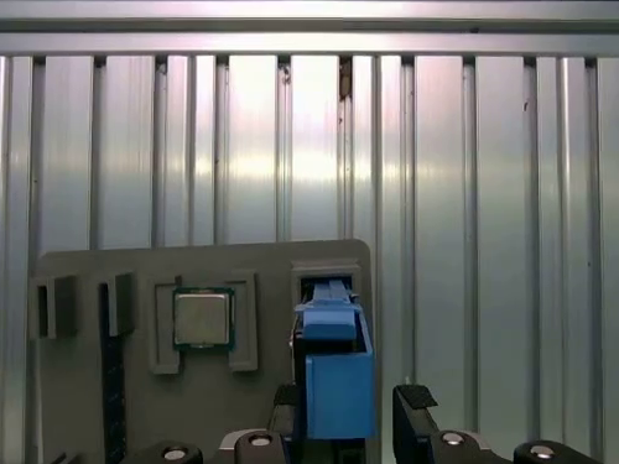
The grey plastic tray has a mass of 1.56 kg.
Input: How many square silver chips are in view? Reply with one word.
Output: One
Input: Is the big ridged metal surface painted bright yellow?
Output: No, it's silver.
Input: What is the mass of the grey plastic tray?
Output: The grey plastic tray has a mass of 1.56 kg.
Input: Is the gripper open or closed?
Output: It's open.
Input: So how far is the spot seen at 336,389 from pixel 506,334?
Output: 19.8 centimeters
Input: Ranking the slatted aluminium table seen at 521,224 and the spot seen at 336,389 by distance from the camera, which comes out farther?
Output: the slatted aluminium table
